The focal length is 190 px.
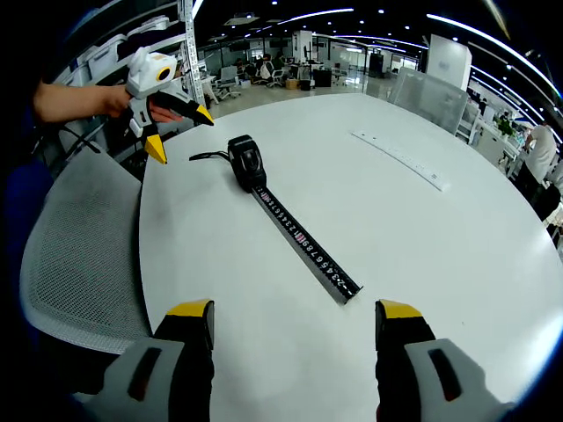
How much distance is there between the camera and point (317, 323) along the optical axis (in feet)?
0.597

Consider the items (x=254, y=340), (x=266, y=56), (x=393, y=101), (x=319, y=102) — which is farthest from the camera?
(x=266, y=56)

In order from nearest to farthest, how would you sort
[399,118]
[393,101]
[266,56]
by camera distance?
1. [399,118]
2. [393,101]
3. [266,56]

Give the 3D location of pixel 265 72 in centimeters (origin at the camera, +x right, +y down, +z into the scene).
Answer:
(-62.9, -387.7, 395.2)

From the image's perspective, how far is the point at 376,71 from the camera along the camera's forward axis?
4.404m

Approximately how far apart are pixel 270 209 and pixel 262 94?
4392 mm

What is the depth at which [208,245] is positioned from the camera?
10.08 inches

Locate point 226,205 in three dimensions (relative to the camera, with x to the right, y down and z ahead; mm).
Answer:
(-106, -18, 308)

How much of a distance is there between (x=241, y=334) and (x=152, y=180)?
43.4cm

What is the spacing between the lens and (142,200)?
34.1 cm

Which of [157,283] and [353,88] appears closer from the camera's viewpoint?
[157,283]

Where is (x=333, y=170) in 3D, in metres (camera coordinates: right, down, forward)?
(0.090, -0.091, 0.358)

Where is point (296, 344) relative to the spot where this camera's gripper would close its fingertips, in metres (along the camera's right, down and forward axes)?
(0.004, 0.077, 0.042)

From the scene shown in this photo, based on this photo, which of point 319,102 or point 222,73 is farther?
point 222,73

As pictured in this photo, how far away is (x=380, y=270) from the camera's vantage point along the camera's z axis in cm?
21.7

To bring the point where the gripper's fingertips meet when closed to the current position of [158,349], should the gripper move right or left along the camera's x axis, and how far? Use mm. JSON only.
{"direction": "left", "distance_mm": 56}

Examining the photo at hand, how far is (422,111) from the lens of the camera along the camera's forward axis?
677mm

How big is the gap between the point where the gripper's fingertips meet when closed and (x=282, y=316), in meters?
0.083

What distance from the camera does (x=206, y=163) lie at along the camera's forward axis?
1.332 ft

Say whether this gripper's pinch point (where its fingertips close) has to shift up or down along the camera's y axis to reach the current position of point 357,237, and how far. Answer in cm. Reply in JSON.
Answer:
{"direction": "up", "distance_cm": 3.0}

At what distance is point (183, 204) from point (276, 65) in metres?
5.417

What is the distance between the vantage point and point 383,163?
0.372 m

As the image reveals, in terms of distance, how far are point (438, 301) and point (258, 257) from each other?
0.861ft

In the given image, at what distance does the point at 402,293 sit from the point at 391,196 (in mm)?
180

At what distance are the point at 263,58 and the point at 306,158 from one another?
5.712m

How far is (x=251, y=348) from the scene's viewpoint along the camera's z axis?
16.5cm
